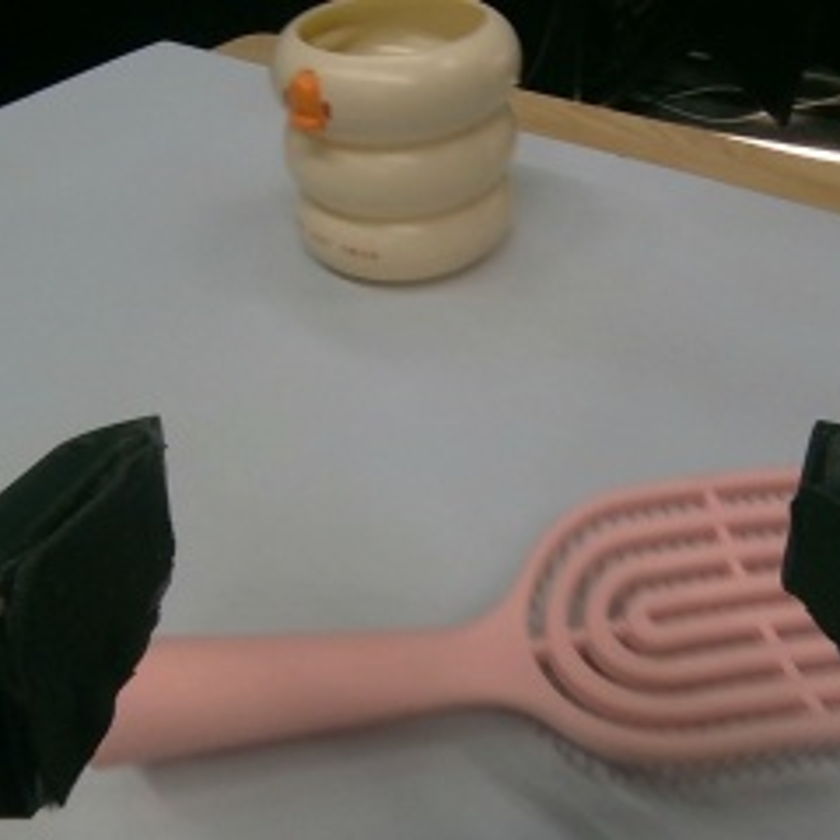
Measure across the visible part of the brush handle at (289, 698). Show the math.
Actual size: about 2.4 cm
Edges: (280, 637), (295, 738)
Size in pixels = sqrt((295 - 280)^2 + (738 - 637)^2) = 102 px
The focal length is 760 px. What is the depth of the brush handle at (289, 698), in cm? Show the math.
Depth = focal length * actual size / size in pixels = 760 * 2.4 / 102 = 17.9 cm
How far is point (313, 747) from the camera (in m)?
0.20
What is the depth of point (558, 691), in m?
0.18
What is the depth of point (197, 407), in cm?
29.5
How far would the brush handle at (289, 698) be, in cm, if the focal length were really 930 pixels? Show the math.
Depth = focal length * actual size / size in pixels = 930 * 2.4 / 102 = 21.9 cm
